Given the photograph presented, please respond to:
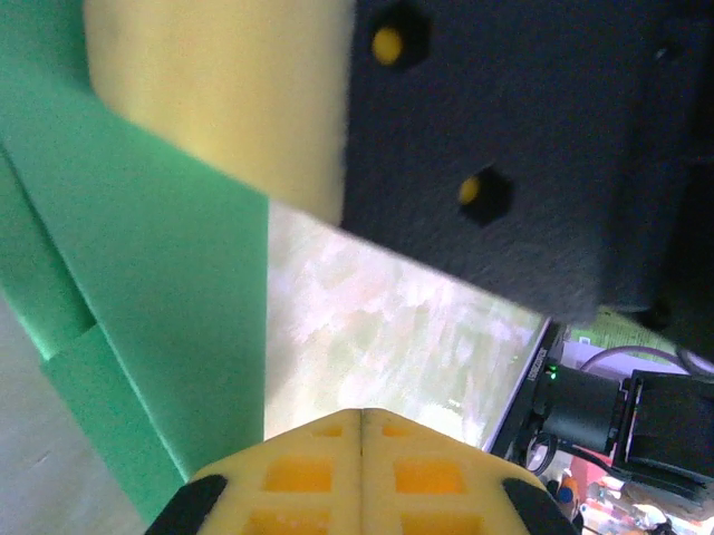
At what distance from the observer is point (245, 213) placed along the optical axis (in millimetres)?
79

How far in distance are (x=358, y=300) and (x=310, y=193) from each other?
3.31 inches

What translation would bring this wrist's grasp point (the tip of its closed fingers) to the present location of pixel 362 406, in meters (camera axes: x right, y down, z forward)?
(0.000, 0.014, 0.043)

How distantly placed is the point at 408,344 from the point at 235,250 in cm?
9.6

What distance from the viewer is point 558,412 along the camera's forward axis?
0.354 metres

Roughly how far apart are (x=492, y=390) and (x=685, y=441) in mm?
145

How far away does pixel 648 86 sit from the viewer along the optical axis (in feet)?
0.159

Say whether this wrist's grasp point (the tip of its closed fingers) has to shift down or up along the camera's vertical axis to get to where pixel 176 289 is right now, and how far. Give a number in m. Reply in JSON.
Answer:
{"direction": "up", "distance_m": 0.026}

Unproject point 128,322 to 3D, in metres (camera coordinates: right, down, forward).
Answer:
(-0.034, 0.008, 0.066)

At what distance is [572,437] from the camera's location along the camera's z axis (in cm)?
34.9

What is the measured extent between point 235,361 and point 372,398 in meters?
0.071

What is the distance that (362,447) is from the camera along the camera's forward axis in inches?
2.83

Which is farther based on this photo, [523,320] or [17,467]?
[523,320]

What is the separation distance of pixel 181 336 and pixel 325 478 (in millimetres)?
33

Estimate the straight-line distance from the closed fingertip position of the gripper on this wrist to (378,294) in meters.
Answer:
0.044

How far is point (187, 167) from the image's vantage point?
6.9cm

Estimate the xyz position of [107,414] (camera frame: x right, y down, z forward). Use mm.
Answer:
(-39, 23, 67)

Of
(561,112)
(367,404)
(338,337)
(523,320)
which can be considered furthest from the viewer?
(523,320)

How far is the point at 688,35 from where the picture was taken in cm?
4.7

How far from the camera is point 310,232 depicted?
0.101 meters

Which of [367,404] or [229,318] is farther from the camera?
[367,404]

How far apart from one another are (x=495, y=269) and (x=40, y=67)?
59mm

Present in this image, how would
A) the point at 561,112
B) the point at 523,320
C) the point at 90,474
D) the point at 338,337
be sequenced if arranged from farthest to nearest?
the point at 523,320 → the point at 338,337 → the point at 90,474 → the point at 561,112

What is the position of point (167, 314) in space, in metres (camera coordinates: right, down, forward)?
(-0.030, 0.008, 0.070)

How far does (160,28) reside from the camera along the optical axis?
46mm

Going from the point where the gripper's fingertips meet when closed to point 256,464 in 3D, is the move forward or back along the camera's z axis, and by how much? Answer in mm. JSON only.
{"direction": "back", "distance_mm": 28}

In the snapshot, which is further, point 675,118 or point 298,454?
point 298,454
